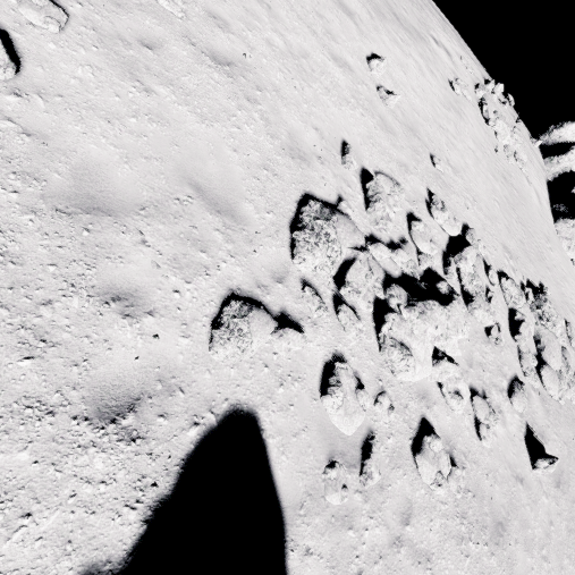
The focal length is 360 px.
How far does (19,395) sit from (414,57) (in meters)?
16.1

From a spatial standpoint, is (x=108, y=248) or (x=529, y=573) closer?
(x=108, y=248)

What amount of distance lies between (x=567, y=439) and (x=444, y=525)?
7978mm

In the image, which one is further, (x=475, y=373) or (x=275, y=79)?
(x=475, y=373)

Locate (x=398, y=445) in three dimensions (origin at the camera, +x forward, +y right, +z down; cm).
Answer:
(621, 183, 260)

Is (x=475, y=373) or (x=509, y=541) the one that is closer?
(x=509, y=541)

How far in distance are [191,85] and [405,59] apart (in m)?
10.6

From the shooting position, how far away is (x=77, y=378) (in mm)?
3381

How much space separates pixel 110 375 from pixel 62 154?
2.54m

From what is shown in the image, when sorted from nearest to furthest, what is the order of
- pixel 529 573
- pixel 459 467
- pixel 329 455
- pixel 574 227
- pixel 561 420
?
pixel 329 455 < pixel 459 467 < pixel 529 573 < pixel 561 420 < pixel 574 227

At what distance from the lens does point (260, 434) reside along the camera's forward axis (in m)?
4.51

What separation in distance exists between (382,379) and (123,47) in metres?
6.68

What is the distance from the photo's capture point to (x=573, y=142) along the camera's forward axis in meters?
23.6

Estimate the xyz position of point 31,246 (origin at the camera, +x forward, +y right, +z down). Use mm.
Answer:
(3449, -2525, -405)

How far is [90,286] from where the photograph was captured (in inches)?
146

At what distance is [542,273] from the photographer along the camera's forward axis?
615 inches

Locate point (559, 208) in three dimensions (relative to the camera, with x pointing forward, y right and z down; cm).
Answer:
(2079, 1515, -447)

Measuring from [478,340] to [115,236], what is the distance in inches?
353

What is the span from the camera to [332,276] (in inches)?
254

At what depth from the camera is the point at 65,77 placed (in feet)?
14.1

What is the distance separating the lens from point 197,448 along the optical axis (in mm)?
3949

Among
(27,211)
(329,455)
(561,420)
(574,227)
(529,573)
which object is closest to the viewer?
(27,211)

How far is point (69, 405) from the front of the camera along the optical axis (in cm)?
327
